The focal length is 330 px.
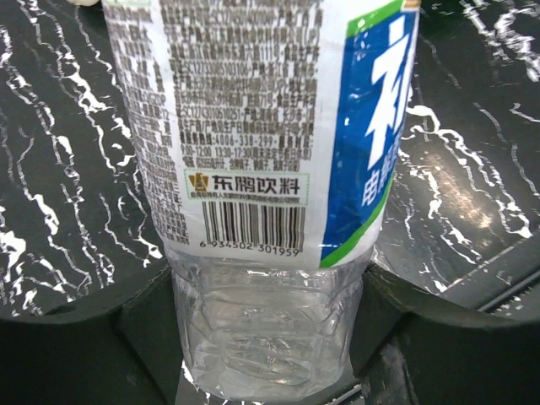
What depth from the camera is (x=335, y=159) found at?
6.6 cm

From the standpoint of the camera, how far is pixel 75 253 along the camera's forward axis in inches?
14.49

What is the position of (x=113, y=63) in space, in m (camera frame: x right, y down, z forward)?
(-0.189, -0.170, 0.391)

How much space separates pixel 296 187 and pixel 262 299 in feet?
0.128

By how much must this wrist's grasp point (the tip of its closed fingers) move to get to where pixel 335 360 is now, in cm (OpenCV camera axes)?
(2.4, 3.4, -3.7)

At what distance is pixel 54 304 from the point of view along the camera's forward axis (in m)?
0.363

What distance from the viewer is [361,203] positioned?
0.072 m

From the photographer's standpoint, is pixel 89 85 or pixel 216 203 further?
pixel 89 85

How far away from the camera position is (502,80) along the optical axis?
0.360 metres

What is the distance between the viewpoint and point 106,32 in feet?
1.301

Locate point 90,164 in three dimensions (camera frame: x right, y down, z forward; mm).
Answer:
(-209, -47, 379)

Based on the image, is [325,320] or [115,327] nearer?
[115,327]

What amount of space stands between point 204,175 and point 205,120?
12mm

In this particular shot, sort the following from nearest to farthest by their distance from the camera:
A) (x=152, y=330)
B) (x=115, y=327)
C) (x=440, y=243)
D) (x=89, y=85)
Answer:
(x=115, y=327)
(x=152, y=330)
(x=440, y=243)
(x=89, y=85)

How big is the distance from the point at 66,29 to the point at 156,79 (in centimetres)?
45.4

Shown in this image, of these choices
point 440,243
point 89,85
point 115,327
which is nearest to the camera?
point 115,327

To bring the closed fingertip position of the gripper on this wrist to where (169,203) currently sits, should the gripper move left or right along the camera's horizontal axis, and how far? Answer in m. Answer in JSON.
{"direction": "left", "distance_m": 0.021}

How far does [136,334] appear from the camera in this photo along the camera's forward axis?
0.081m

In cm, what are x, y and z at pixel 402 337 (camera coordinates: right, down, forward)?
(3.0, 3.0, 7.4)

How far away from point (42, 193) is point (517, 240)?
1.733ft

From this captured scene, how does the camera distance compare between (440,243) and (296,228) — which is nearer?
(296,228)

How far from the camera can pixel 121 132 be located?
0.381 meters

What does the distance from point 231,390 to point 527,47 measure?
17.98 inches

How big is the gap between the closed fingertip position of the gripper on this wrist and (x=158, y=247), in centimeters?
24.8

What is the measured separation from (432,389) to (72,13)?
1.693 ft

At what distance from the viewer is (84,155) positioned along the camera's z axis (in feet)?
1.248

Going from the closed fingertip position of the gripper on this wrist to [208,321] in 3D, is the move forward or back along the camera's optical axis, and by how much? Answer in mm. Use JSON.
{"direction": "back", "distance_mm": 50}
